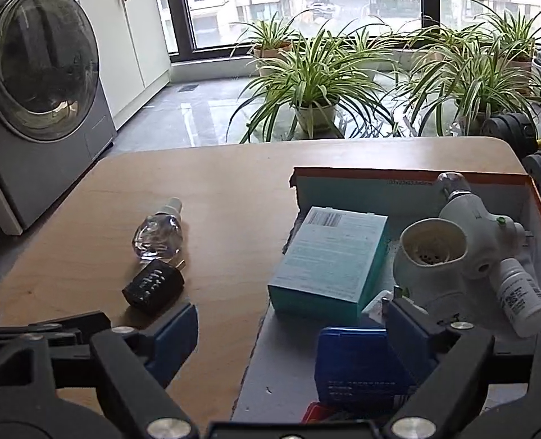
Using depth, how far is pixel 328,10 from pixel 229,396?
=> Approximately 182.6 cm.
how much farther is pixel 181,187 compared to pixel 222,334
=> Approximately 17.9 cm.
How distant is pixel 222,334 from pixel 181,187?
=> Approximately 22.9 cm.
